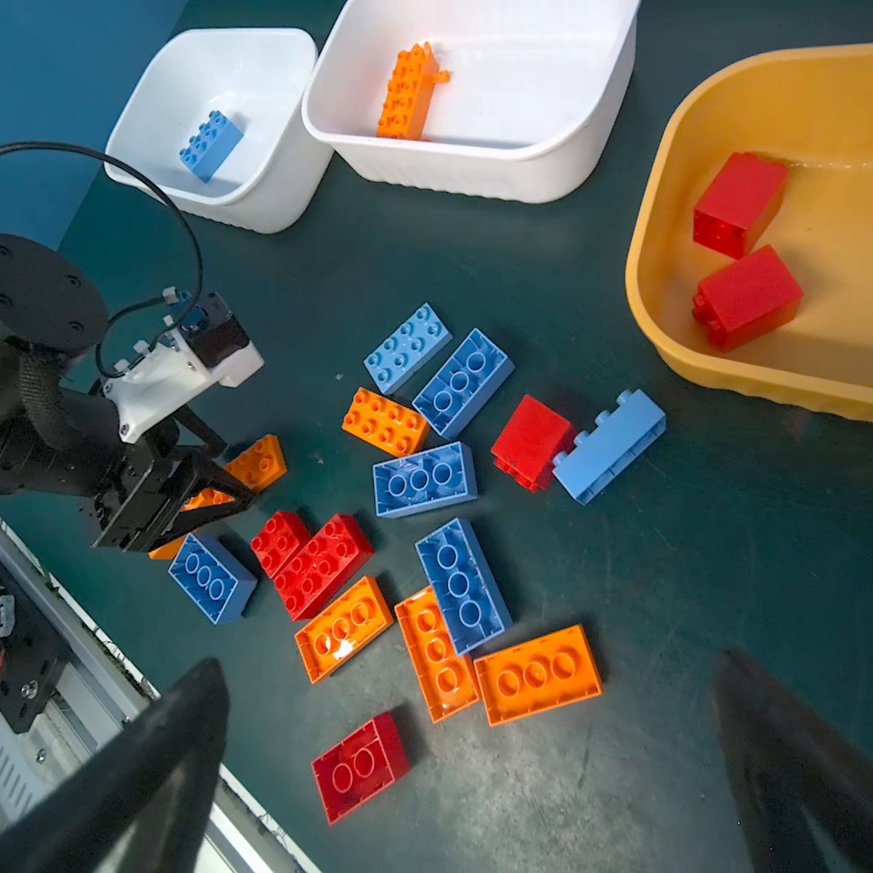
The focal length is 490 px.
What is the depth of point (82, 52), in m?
0.583
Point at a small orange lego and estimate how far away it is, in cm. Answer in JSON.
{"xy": [414, 80], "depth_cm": 40.9}
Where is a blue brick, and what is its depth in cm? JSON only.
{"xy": [627, 428], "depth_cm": 26.5}
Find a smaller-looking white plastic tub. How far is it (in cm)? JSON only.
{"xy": [540, 59], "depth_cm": 39.4}
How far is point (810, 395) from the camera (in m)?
0.223
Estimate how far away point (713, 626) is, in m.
0.254
